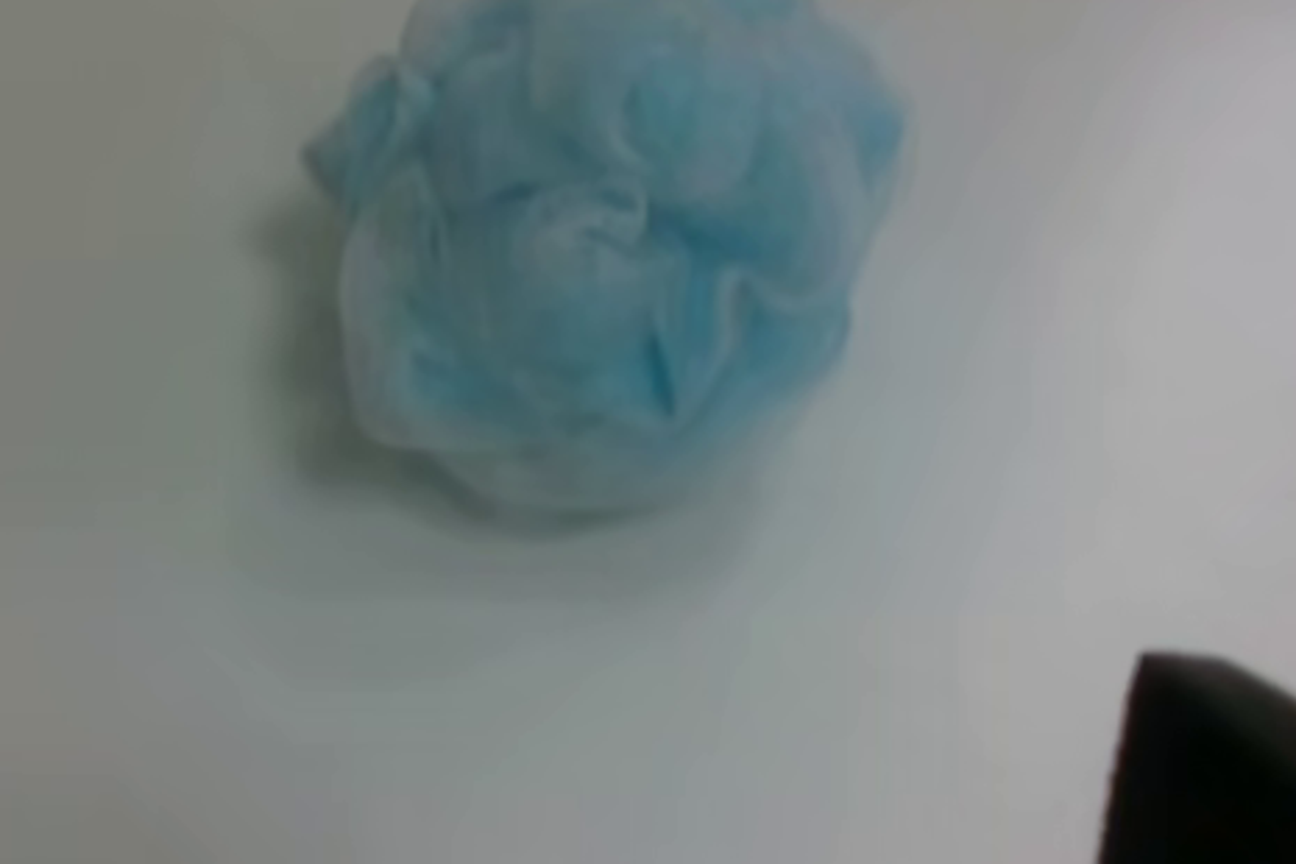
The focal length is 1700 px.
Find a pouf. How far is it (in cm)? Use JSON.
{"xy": [614, 213], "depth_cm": 33.0}
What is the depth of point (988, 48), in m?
0.479
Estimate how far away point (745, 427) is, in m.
0.370
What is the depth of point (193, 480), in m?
0.420
